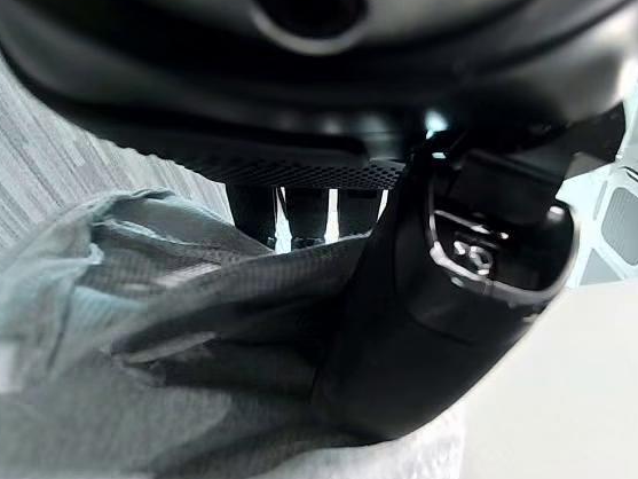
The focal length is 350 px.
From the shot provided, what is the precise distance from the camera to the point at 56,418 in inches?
3.58

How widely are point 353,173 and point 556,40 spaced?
0.043m

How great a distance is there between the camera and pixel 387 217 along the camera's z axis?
0.200 feet

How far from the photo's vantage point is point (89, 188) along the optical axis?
1.011 metres

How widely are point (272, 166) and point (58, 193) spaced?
1061mm

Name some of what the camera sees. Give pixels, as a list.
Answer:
- garment (138, 343)

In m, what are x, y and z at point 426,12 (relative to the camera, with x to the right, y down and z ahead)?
(0.013, -0.027, 0.041)

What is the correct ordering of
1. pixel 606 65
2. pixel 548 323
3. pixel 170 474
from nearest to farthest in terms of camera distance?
1. pixel 606 65
2. pixel 170 474
3. pixel 548 323

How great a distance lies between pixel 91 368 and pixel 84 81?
7.6cm

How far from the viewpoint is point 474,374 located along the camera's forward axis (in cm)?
6.0

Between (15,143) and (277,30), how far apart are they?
41.61 inches

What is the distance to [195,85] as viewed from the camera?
0.053 metres

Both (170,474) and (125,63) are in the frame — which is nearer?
(125,63)

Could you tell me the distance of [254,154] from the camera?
0.227ft

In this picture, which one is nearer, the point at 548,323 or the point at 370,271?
the point at 370,271

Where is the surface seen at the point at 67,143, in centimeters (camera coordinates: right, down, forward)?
(-64.6, -24.4, 96.3)

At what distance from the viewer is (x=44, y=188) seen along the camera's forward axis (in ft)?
2.923

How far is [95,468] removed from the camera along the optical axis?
0.275 feet
